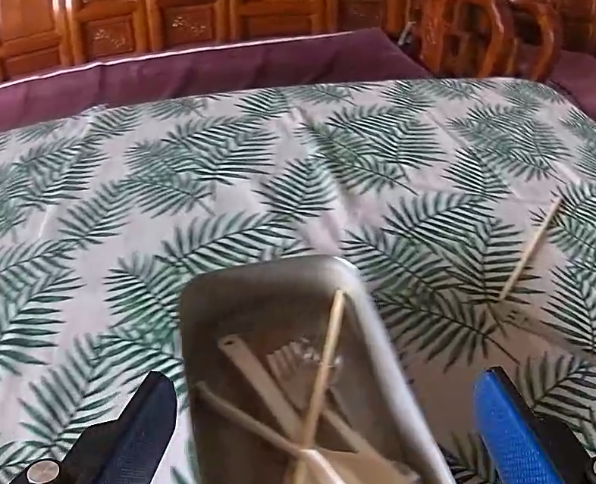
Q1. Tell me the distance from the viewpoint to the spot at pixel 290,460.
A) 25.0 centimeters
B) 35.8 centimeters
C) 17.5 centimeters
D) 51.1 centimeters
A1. A) 25.0 centimeters

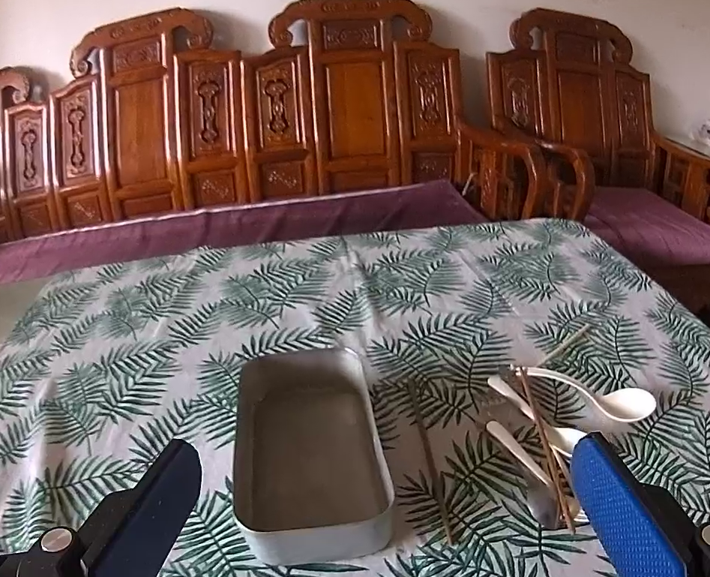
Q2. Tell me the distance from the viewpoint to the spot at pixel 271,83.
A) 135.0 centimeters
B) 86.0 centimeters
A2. A) 135.0 centimeters

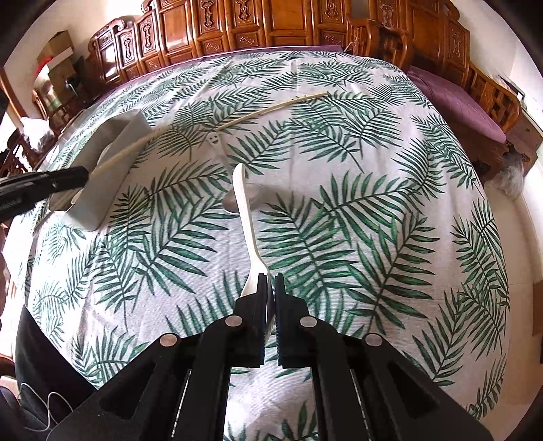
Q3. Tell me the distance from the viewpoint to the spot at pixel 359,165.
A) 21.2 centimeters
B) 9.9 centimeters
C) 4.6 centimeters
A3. A) 21.2 centimeters

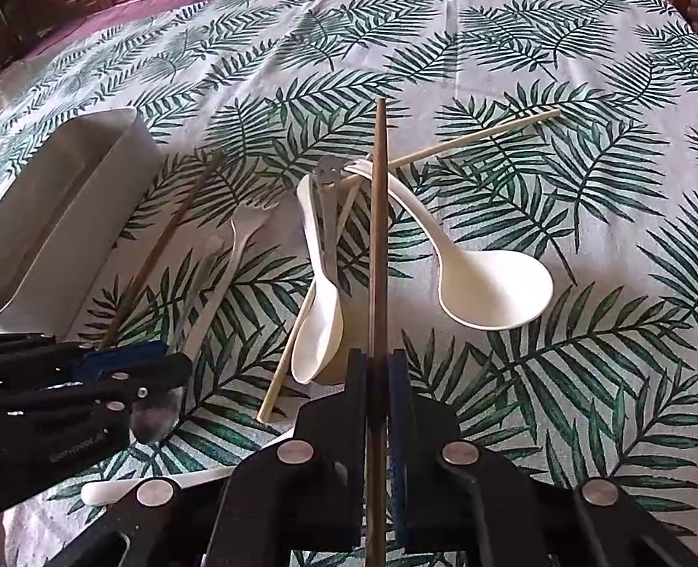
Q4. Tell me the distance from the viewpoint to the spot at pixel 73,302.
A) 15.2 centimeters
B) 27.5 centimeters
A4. B) 27.5 centimeters

